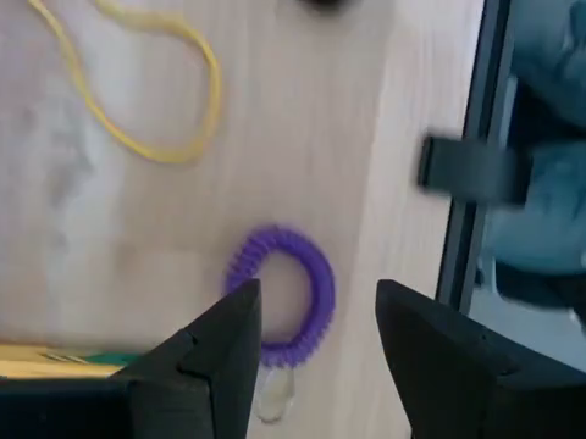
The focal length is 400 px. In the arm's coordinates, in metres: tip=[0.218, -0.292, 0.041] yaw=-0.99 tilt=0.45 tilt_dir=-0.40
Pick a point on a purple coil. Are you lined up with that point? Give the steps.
Purple coil: at (274, 238)
Going straight down, the gripper lands at: (268, 262)
Gap right in the image ≈ 0.002 m
Gap up in the image ≈ 0.010 m
Image right, in the arm's axes = (cos(yaw), sin(yaw)) = (cos(-0.99), sin(-0.99)) = (0.549, -0.836)
Image up, in the arm's axes = (-sin(yaw), cos(yaw)) = (0.836, 0.549)
Move = gap right × image right + gap up × image up = 0.002 × (0.549, -0.836) + 0.010 × (0.836, 0.549) = (0.009, 0.004) m
New position = tip + move = (0.218, -0.292) + (0.009, 0.004) = (0.227, -0.288) m
Length of the move = √(0.009² + 0.004²) = 0.010 m
Lined up (within 0.02 m)? 0.010 < 0.02, so yes
